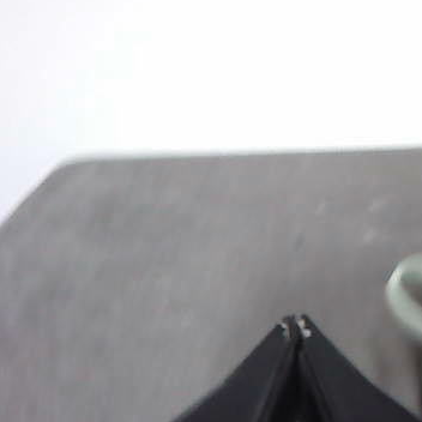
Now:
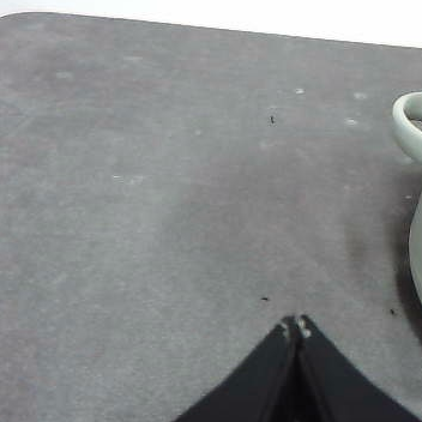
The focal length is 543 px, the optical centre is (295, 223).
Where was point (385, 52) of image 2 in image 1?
[396, 157]
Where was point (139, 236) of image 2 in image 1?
[194, 375]
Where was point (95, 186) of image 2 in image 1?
[153, 329]
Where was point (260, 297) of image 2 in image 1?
out of view
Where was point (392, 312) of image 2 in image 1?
out of view
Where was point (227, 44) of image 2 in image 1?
[254, 167]
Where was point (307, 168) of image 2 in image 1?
[333, 290]
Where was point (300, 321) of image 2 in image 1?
on the gripper
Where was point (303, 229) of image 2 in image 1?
hidden
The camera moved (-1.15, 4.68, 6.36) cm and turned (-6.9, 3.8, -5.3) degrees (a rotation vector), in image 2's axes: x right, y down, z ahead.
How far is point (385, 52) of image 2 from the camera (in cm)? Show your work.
In image 1: (396, 157)
Lens distortion: small
Corrected for the turn = (396, 157) rotated by (6.9, -3.8, 5.3) degrees = (370, 99)
Disparity in y = 99 − 52 = 47 px
Pixels from centre = 99 − 223 = -124 px
Depth = (focal length × move down − pixels from centre × move ahead) ÷ disparity = (543 × 4.68 − (-124) × 6.36) ÷ 47 = (2541.24 − (-788.64)) ÷ 47 = 3329.88 ÷ 47 = 70.8 cm
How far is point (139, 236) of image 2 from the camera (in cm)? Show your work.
In image 1: (194, 375)
Lens distortion: small
Corrected for the turn = (194, 375) rotated by (6.9, -3.8, 5.3) degrees = (149, 297)
Disparity in y = 297 − 236 = 61 px
Pixels from centre = 297 − 223 = 74 px
Depth = (focal length × move down − pixels from centre × move ahead) ÷ disparity = (543 × 4.68 − 74 × 6.36) ÷ 61 = (2541.24 − 470.64) ÷ 61 = 2070.6 ÷ 61 = 33.9 cm
